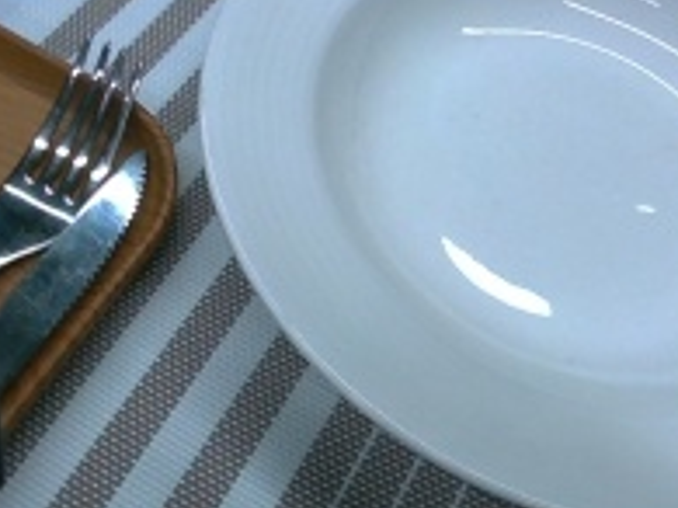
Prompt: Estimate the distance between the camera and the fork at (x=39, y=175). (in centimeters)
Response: 20.2 cm.

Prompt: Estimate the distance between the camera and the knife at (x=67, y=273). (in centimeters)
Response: 18.9 cm.

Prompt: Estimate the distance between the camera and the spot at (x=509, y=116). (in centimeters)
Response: 23.4 cm.

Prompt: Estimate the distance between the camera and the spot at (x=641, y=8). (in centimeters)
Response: 25.0 cm.

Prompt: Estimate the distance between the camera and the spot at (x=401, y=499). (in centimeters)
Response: 18.0 cm.

